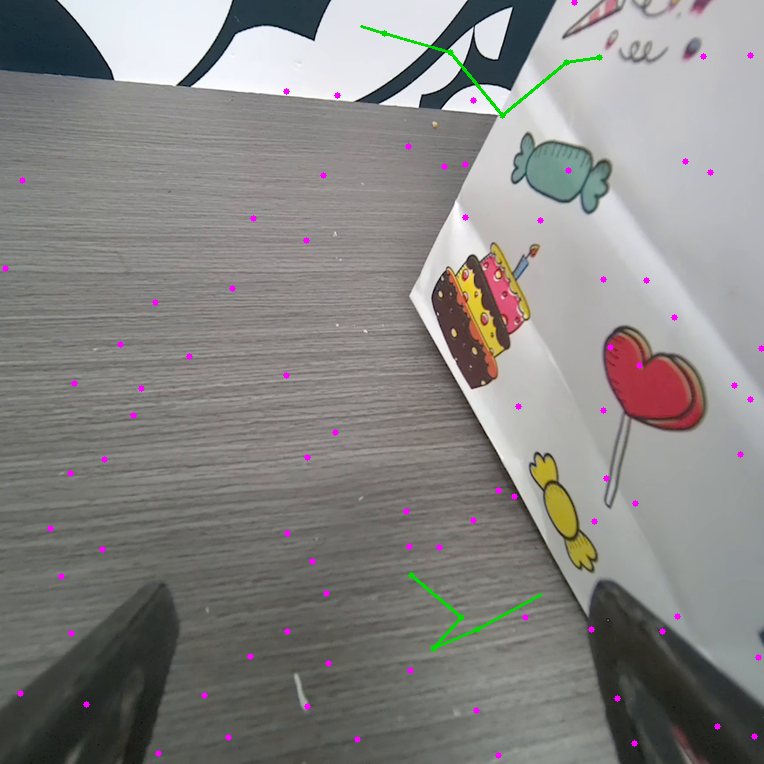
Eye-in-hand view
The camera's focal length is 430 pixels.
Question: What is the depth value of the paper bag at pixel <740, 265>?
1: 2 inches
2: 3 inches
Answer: 2: 3 inches

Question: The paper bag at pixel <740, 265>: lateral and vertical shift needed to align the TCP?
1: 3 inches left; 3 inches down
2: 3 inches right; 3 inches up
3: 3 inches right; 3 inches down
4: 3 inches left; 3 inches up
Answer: 2: 3 inches right; 3 inches up

